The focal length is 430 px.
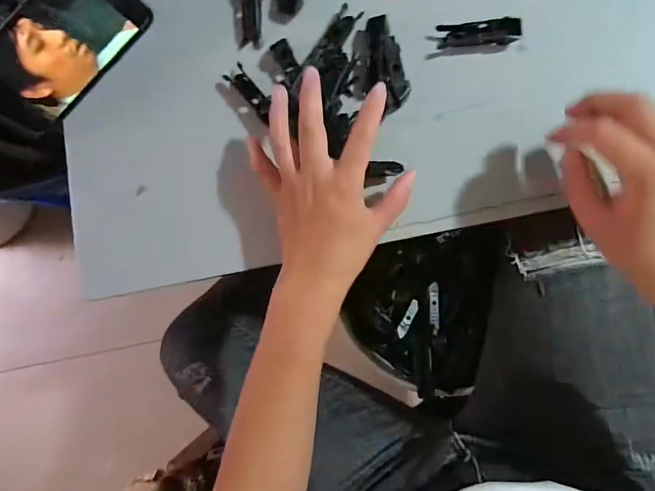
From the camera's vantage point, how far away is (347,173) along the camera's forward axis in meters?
0.308

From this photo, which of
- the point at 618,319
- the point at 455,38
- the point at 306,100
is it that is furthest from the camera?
the point at 618,319

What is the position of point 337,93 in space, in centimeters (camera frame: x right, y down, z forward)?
(1.0, -13.4, 36.7)

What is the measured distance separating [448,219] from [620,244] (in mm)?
121

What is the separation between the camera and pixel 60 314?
137.4 centimetres

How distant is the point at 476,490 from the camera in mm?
388

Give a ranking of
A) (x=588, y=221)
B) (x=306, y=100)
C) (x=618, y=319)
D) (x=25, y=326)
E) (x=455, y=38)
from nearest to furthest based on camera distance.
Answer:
1. (x=588, y=221)
2. (x=306, y=100)
3. (x=455, y=38)
4. (x=618, y=319)
5. (x=25, y=326)

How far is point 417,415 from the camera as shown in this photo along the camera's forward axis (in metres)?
0.526

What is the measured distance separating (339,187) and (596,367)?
315 mm

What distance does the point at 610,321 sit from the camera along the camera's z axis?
413 mm

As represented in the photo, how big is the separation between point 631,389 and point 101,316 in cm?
149.6

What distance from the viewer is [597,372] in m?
0.415

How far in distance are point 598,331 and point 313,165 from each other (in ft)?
1.068

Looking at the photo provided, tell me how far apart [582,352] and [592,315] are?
0.038m

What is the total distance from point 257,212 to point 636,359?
15.18 inches

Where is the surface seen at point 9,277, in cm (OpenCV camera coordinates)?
(-84.1, 7.8, 119.6)

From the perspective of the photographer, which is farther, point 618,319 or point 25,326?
point 25,326

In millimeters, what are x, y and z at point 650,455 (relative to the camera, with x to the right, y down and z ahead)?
(305, 195, 411)

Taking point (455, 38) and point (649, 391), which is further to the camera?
point (649, 391)

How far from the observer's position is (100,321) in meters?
1.492

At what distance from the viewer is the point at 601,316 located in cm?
41.4

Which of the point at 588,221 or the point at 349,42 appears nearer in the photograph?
the point at 588,221

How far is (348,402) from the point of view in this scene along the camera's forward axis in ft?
1.708
